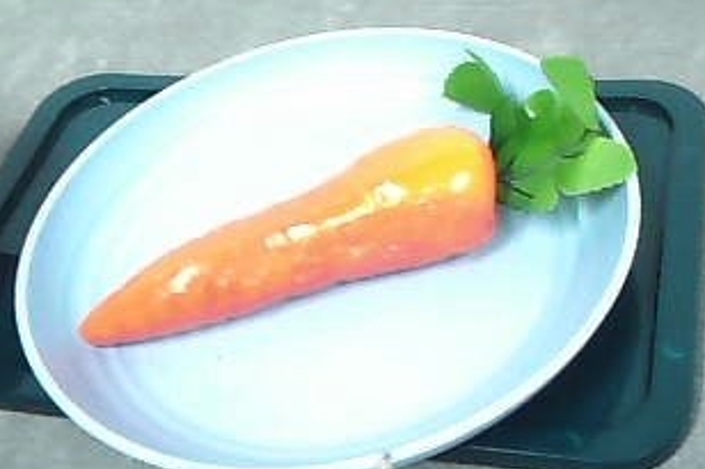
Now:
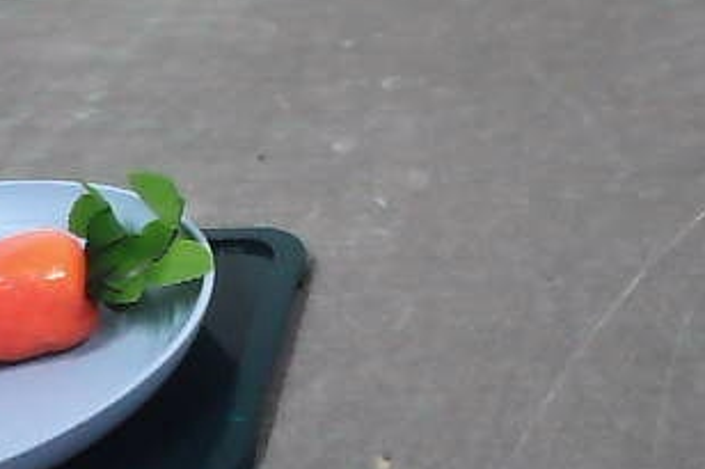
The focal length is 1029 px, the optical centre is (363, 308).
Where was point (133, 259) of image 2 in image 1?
[534, 150]
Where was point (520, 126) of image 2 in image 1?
out of view
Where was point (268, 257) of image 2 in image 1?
[667, 125]
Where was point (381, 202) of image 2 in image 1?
out of view
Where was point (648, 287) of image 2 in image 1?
out of view
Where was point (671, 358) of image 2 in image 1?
out of view
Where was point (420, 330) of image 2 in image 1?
out of view
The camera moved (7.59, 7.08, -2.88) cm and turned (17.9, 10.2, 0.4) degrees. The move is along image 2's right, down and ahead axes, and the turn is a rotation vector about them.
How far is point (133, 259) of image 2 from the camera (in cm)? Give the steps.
Same point in image 1: (534, 150)
Lens distortion: small
With the camera's turn undone = (534, 150) rotated by (-17.9, -10.2, -0.4) degrees = (348, 474)
Parallax in x = 348 − 133 = 215 px
Pixels from centre = 348 − 363 = -15 px
Depth = (focal length × move right − pixels from centre × move ahead) / parallax = (1029 × 7.59 − (-15) × (-2.88)) / 215 = (7810.11 − 43.2) / 215 = 7766.91 / 215 = 36.1 cm
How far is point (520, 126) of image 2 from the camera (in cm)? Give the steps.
Same point in image 1: out of view, so can't triangulate
Depth by eye ≈ 50.6 cm
